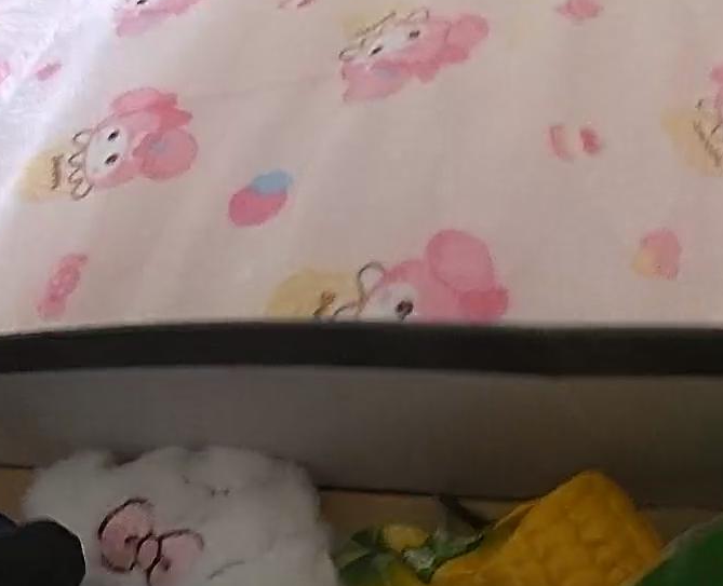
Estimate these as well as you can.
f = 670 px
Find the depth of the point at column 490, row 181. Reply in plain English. The camera sees the point at column 490, row 181 at a depth of 26.9 cm.
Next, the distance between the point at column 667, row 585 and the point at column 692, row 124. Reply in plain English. The Euclidean distance from the point at column 667, row 585 to the point at column 692, row 124 measures 24.2 cm.
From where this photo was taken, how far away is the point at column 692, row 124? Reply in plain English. Along the camera's viewing axis, the point at column 692, row 124 is 27.2 cm out.
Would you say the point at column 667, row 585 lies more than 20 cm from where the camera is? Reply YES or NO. NO
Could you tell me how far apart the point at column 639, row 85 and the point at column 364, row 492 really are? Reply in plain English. The 3D distance between the point at column 639, row 85 and the point at column 364, row 492 comes to 23.3 cm.
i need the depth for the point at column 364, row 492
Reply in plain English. Measured from the camera, the point at column 364, row 492 is 18.6 cm away.
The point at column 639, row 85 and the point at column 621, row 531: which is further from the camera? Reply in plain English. Ranking the point at column 639, row 85 and the point at column 621, row 531 by depth, the farther comes out as the point at column 639, row 85.
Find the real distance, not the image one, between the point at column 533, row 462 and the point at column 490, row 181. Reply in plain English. The 3D distance between the point at column 533, row 462 and the point at column 490, row 181 comes to 14.2 cm.
